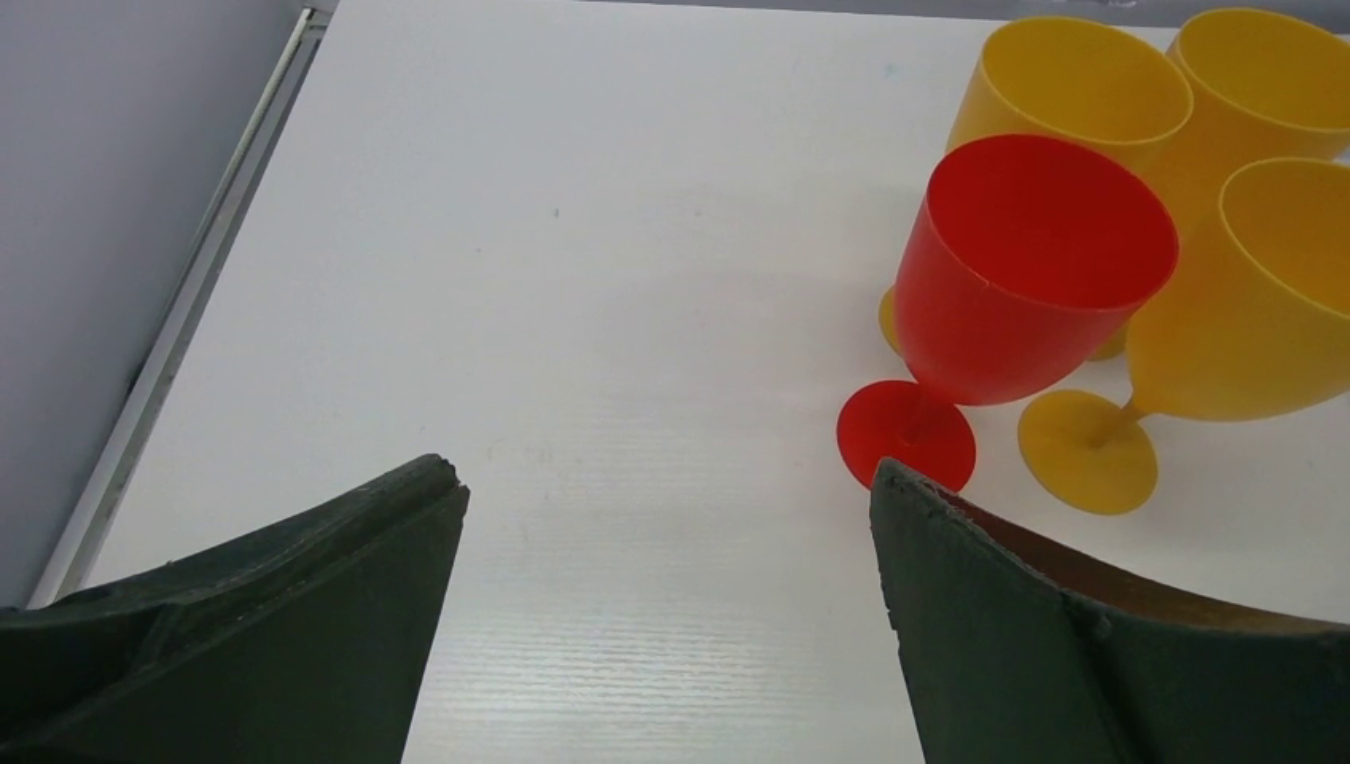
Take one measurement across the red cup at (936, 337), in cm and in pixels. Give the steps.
Real size ≈ 18.0 cm
Opposite edges: (837, 438), (1112, 162)
Apparent size = sqrt((1112 - 837)^2 + (438 - 162)^2) = 390 px
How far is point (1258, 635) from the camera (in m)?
0.051
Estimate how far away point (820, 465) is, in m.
0.362
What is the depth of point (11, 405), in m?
0.333
